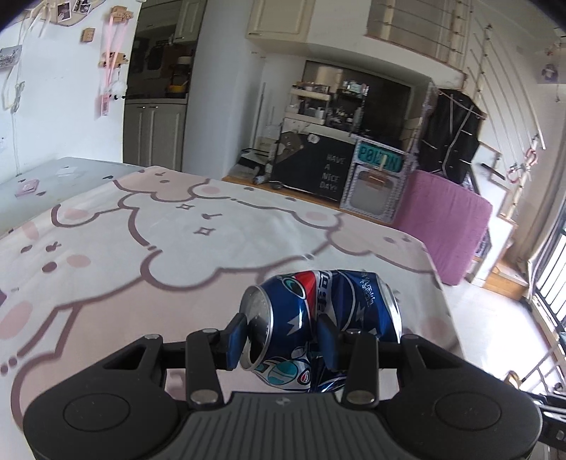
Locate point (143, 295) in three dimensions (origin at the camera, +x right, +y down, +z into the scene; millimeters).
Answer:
(-159, 44, 272)

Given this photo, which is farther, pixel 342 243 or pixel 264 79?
pixel 264 79

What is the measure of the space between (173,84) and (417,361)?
8.780 ft

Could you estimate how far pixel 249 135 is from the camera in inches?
90.61

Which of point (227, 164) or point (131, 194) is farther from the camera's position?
point (227, 164)

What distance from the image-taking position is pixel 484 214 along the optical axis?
1.540 metres

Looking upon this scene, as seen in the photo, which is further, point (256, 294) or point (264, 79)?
point (264, 79)

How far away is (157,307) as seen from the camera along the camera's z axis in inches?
10.36

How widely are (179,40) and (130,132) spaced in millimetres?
1047

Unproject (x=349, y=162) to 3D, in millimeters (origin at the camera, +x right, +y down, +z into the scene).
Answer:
(514, -727, 1894)

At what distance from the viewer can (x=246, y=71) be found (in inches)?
69.50

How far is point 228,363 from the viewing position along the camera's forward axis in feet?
0.316

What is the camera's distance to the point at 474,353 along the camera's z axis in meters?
1.265

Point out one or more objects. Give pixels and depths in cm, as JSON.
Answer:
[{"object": "crushed blue can", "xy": [289, 321], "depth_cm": 12.8}]

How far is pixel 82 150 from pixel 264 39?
1.560m

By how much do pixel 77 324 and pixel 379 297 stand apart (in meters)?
0.282

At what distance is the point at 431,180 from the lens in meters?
1.571

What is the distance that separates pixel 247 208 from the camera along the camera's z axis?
517mm
